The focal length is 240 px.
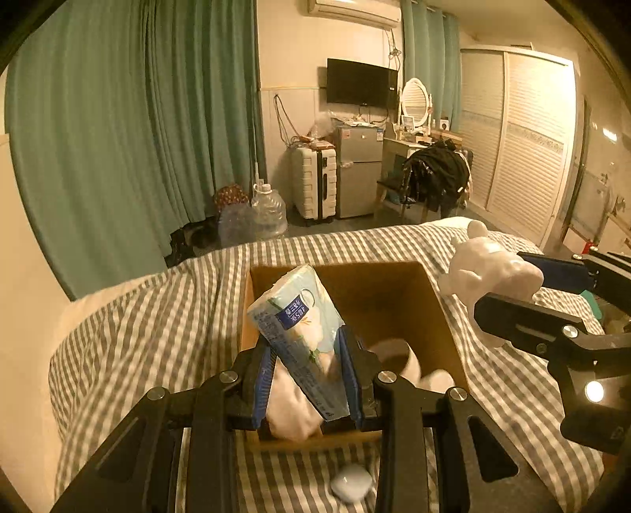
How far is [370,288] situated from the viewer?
33.5 centimetres

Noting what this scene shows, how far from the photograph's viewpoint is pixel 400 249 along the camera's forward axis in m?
0.536

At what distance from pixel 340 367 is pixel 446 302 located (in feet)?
1.194

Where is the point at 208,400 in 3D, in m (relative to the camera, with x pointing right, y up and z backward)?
(-0.033, -0.040, -0.060)

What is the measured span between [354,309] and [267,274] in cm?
15.0

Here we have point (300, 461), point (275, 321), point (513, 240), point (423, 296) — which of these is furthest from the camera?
point (513, 240)

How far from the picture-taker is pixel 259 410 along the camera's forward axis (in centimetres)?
6.5

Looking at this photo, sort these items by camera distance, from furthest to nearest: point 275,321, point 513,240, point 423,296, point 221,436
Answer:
1. point 513,240
2. point 423,296
3. point 275,321
4. point 221,436

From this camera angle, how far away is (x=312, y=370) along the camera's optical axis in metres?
0.097

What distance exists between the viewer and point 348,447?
22.3 cm

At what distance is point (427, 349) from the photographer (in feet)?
0.882

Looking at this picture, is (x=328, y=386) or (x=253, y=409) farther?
(x=328, y=386)

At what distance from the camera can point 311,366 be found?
97mm

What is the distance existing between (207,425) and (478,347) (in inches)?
15.87

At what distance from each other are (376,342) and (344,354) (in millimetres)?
248

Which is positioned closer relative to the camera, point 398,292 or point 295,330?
point 295,330

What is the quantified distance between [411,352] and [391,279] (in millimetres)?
109

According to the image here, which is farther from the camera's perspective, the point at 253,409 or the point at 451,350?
the point at 451,350

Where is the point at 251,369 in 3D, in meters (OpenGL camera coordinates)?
(-0.023, -0.036, -0.079)

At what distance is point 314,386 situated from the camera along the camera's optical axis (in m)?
0.100

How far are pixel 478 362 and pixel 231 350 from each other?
14.63 inches

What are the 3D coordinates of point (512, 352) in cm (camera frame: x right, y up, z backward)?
(33.6, -14.6, -29.8)

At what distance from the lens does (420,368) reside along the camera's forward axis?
273 millimetres
